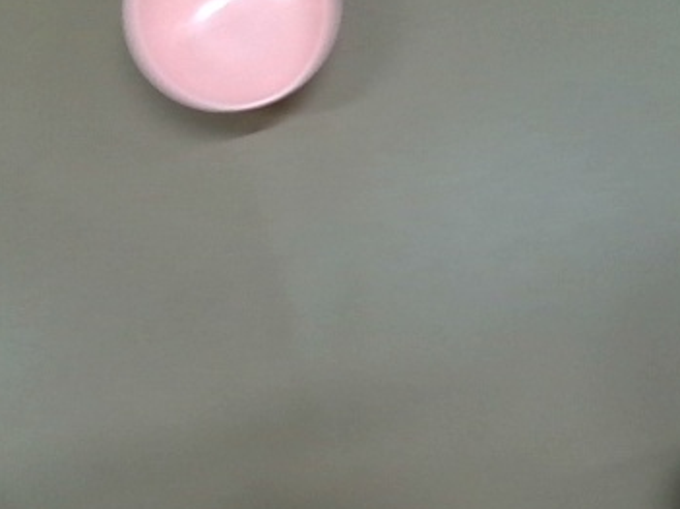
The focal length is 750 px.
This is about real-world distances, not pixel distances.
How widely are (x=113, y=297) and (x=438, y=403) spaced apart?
0.253m

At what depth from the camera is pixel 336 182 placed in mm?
553

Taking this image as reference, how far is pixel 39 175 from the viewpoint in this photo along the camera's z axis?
56.7cm

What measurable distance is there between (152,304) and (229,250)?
0.071m

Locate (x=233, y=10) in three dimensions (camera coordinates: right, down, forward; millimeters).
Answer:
(-75, -172, 547)

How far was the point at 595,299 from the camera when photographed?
1.766 feet

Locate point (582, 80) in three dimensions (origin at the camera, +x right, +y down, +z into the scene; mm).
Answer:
(172, -123, 543)

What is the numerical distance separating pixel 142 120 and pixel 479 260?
268mm

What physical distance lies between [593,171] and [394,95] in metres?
0.152

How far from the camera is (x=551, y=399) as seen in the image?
1.746ft

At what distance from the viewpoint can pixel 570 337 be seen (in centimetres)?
53.4

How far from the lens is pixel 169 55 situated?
0.537 m

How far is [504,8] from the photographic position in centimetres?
55.0

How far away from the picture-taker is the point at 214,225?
0.557m

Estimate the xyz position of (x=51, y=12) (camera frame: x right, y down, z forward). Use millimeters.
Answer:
(-215, -179, 572)

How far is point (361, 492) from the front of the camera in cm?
53.7

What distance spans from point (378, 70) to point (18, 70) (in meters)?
0.269
